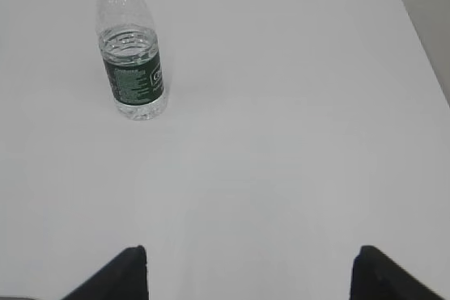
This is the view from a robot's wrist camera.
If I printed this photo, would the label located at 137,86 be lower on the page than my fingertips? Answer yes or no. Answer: No.
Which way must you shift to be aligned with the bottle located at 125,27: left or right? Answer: Left.
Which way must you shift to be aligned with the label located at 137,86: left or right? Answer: Left.
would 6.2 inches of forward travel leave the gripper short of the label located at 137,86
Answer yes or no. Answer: Yes.
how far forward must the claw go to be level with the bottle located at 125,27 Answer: 32.5 centimeters.
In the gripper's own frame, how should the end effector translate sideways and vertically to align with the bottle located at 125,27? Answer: Left 11.5 centimeters / up 4.4 centimeters.
